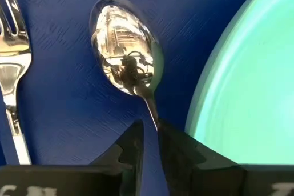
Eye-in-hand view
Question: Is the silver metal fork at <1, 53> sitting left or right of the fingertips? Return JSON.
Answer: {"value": "left"}

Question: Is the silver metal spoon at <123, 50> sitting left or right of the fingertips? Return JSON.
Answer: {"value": "left"}

